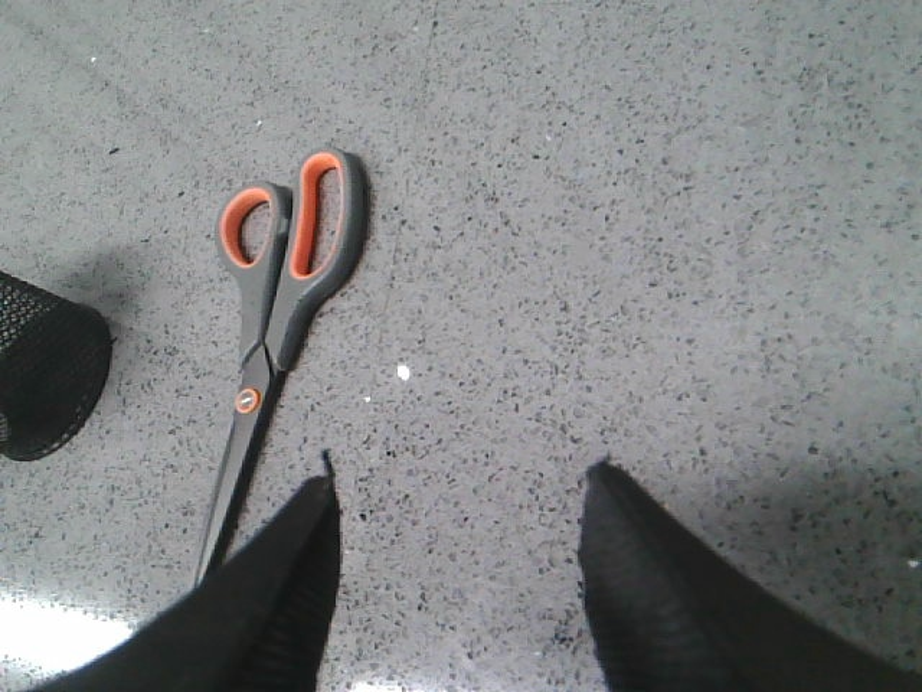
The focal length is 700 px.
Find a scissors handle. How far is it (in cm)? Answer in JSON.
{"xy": [306, 284], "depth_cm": 29.9}
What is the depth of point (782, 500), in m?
0.21
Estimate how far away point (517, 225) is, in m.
0.28
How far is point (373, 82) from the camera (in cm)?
34.7
